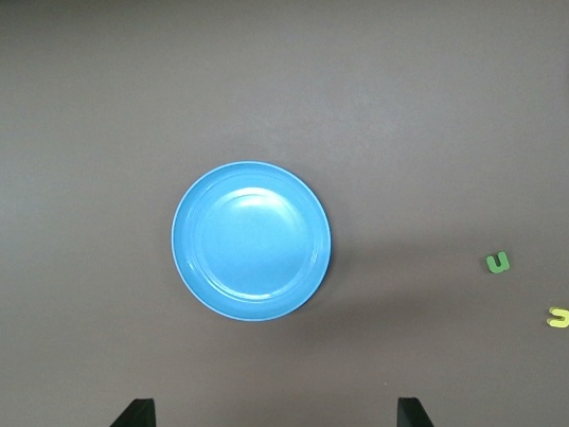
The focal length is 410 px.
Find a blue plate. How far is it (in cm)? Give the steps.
Position in the image: (251, 231)
Edges: (251, 161), (251, 320)
Apparent size = 320 - 161 = 159 px
Physical size: about 20.0 cm
Distance from the camera = focal length * physical size / apparent size = 410 * 20.0 / 159 = 51.6 cm
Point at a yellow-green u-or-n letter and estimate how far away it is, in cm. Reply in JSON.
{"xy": [496, 267], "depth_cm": 50.3}
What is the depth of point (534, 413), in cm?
53.4
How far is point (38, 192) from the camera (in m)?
0.544
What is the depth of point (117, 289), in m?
0.558
